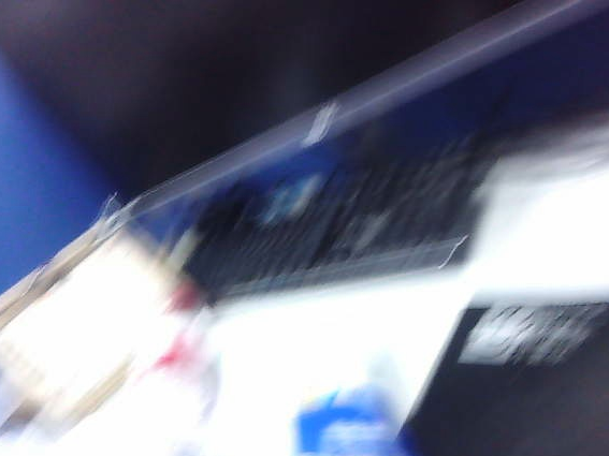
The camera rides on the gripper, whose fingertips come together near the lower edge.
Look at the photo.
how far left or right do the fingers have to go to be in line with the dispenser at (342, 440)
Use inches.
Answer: 0.6 inches right
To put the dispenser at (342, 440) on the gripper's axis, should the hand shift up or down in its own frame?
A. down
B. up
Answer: A.
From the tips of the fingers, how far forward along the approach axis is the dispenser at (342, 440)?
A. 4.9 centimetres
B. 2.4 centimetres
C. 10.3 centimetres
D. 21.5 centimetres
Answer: C.
